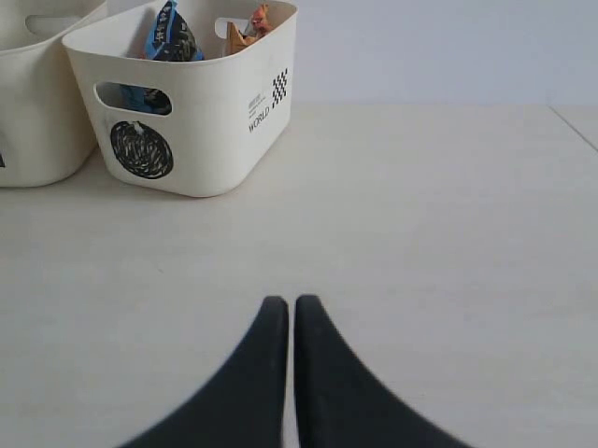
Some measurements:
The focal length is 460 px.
Question: Which is farther out, the spot at pixel (166, 129) or the spot at pixel (118, 189)?
Answer: the spot at pixel (118, 189)

Question: Could you figure out which of the spot at pixel (90, 399) and the spot at pixel (259, 277) is farther away?
Answer: the spot at pixel (259, 277)

Question: Is the spot at pixel (456, 412) further back in the scene than the spot at pixel (475, 270)?
Answer: no

Question: Tell me the distance between the camera and the spot at pixel (68, 37).
Answer: approximately 426 mm

Question: Estimate the distance that separates the spot at pixel (259, 277) and the spot at pixel (475, 270).
Answer: approximately 180 mm

